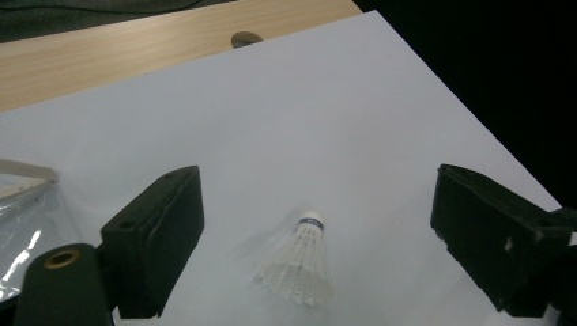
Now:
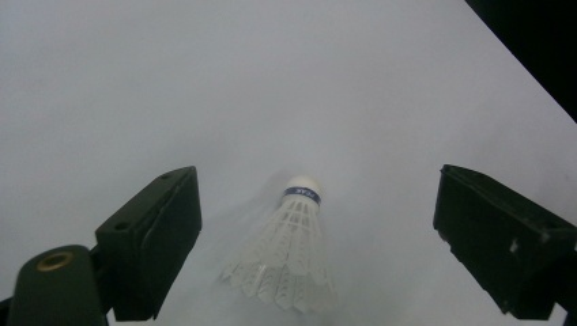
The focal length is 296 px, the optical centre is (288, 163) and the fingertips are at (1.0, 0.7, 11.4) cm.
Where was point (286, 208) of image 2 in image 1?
[300, 232]
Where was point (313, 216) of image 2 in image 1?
[318, 238]
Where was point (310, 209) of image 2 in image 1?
[317, 233]
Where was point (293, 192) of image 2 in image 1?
[305, 221]
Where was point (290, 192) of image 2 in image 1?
[303, 221]
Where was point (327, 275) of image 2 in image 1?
[327, 273]
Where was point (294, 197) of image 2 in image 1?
[306, 225]
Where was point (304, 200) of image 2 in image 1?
[312, 227]
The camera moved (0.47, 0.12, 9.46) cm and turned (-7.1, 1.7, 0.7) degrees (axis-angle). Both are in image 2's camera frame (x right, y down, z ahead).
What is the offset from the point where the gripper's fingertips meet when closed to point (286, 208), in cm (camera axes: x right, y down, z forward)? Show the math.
Same point in image 1: (300, 232)
Lens distortion: small
Without the rotation = (300, 232) rotated by (7.1, -1.7, -0.7) degrees = (292, 194)
Disparity in y = 194 - 208 = -14 px
Pixels from centre = 194 - 163 = 31 px
Depth = (focal length * move down - pixels from centre * move ahead) / disparity = (296 * 0.12 - 31 * 9.46) / (-14) = (35.52 - 293.26) / (-14) = -257.74 / (-14) = 18.4 cm
Right of the camera = (x - centre x) * depth / focal length = (286 - 288) * 18.4 / 296 = -0.1 cm
Down from the camera = (y - centre y) * depth / focal length = (208 - 163) * 18.4 / 296 = 2.8 cm
From the fingertips = (right, down, depth) - fingertips = (-0.1, 2.8, 18.4) - (1.0, 0.7, 11.4) = (-1.1, 2.1, 7.0) cm
Between the fingers? no
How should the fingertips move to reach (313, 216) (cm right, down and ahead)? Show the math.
Same point in image 1: (318, 238)
Lens distortion: small
Without the rotation = (318, 238) rotated by (7.1, -1.7, -0.7) degrees = (309, 200)
Disparity in y = 200 - 216 = -16 px
Pixels from centre = 200 - 163 = 37 px
Depth = (focal length * move down - pixels from centre * move ahead) / disparity = (296 * 0.12 - 37 * 9.46) / (-16) = (35.52 - 350.02) / (-16) = -314.5 / (-16) = 19.7 cm
Right of the camera = (x - centre x) * depth / focal length = (313 - 288) * 19.7 / 296 = 1.7 cm
Down from the camera = (y - centre y) * depth / focal length = (216 - 163) * 19.7 / 296 = 3.5 cm
From the fingertips = (right, down, depth) - fingertips = (1.7, 3.5, 19.7) - (1.0, 0.7, 11.4) = (0.7, 2.8, 8.3) cm
Between the fingers? no
